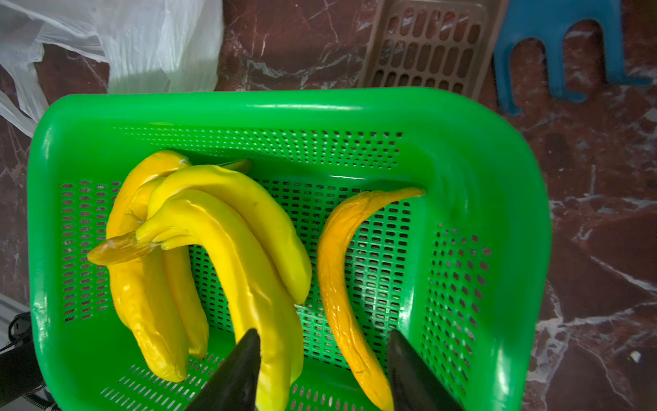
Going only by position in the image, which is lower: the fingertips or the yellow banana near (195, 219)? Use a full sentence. The fingertips are lower in the image.
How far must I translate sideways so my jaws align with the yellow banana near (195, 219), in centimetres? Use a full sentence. To line the gripper up with the yellow banana near (195, 219), it needs to move 8.7 cm left.
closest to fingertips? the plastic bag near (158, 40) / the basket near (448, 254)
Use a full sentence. For the plastic bag near (158, 40) versus the basket near (448, 254), the item nearer the tool tip is the basket.
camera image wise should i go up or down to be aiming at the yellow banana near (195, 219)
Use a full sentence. In this camera frame, the fingers aim at the yellow banana near (195, 219) once they move up.
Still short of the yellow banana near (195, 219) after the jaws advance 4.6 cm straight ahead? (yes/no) yes
